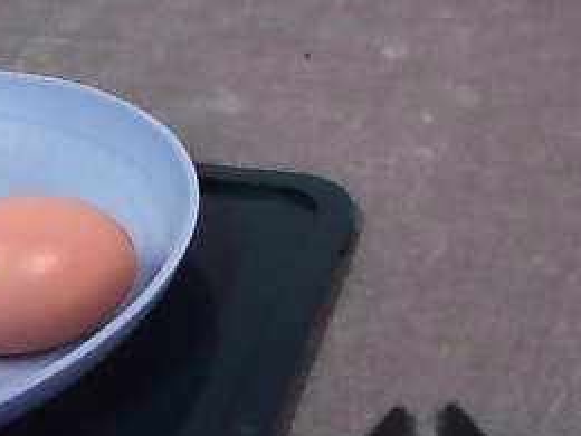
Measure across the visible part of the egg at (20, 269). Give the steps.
Real size: about 4.4 cm
Edges: (14, 195), (28, 353)
Apparent size = sqrt((28 - 14)^2 + (353 - 195)^2) = 159 px
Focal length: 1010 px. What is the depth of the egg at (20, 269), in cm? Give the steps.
Distance = focal length * real size / apparent size = 1010 * 4.4 / 159 = 27.9 cm
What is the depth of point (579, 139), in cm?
41.1
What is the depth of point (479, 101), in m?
0.44
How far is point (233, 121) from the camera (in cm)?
41.5
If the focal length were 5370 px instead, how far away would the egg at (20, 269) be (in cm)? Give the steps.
Distance = focal length * real size / apparent size = 5370 * 4.4 / 159 = 148.6 cm
